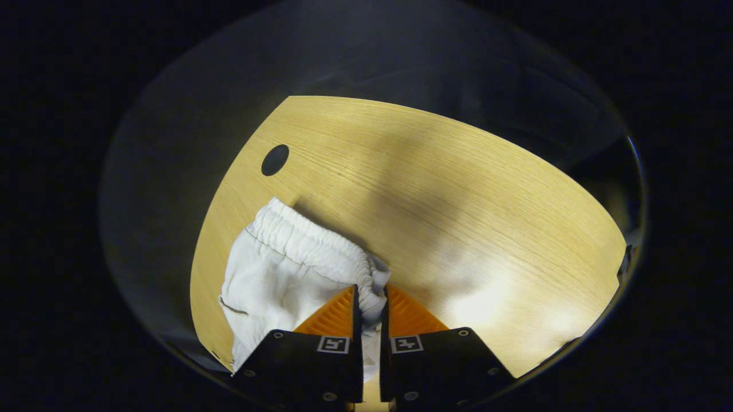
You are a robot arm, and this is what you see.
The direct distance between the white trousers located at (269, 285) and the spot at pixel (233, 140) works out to 28.1 cm.
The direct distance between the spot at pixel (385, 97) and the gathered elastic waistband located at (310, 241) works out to 41.0 cm.
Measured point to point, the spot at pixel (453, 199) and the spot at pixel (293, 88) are 37.4 cm apart.
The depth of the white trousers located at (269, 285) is 14.2 cm.
